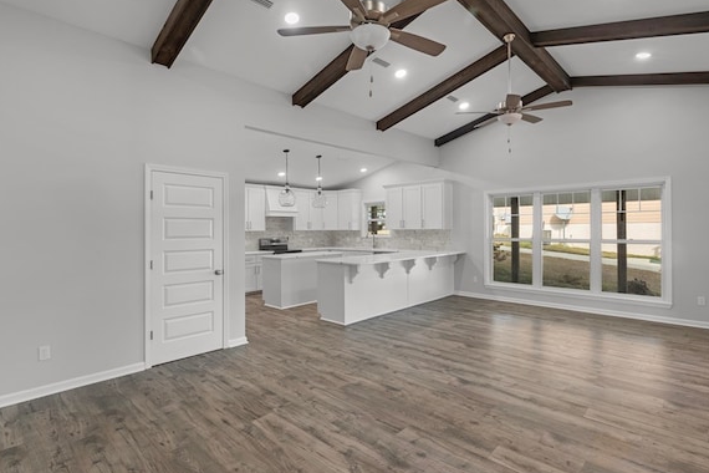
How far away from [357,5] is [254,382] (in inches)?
127

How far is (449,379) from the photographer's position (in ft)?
11.8

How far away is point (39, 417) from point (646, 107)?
25.9 ft

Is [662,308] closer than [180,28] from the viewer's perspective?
No

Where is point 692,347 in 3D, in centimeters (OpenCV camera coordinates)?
(396, 130, 437)

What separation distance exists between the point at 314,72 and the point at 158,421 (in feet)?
13.1

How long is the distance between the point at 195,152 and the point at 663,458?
15.6ft

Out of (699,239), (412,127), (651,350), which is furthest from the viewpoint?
(412,127)

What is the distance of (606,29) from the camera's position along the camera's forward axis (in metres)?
4.12

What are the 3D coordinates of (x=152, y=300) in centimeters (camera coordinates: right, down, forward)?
(-208, 66, 399)

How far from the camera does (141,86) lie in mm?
3859

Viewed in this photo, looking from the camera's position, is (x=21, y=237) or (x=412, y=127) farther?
(x=412, y=127)

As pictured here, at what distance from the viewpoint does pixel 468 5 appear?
3776 mm

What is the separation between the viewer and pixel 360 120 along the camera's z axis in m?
6.21

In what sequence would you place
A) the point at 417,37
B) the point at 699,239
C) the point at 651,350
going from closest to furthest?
the point at 417,37
the point at 651,350
the point at 699,239

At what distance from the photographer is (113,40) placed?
12.1 feet

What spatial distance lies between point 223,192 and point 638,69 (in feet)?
19.1

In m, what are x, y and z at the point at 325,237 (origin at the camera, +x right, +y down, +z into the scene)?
(-0.80, 0.01, 10.58)

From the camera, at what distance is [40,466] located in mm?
2424

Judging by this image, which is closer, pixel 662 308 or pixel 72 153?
pixel 72 153

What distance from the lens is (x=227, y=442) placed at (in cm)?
261

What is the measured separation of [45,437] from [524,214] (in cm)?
707

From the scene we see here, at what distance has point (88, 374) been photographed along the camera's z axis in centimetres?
361
